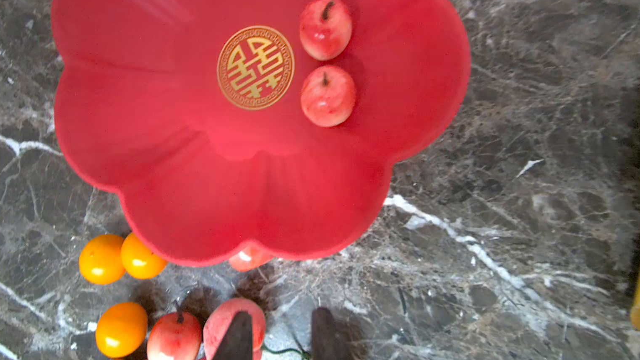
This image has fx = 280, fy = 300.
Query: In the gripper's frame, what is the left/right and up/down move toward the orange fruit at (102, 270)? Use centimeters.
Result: The alignment correction needed for the orange fruit at (102, 270) in the end effector's frame is 12.7cm to the left and 6.1cm down.
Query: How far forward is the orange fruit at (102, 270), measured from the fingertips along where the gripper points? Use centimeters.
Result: Around 8.2cm forward.
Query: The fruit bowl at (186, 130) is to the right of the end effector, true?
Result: nope
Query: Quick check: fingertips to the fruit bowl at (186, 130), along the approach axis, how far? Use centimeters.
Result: Around 14.0cm forward.
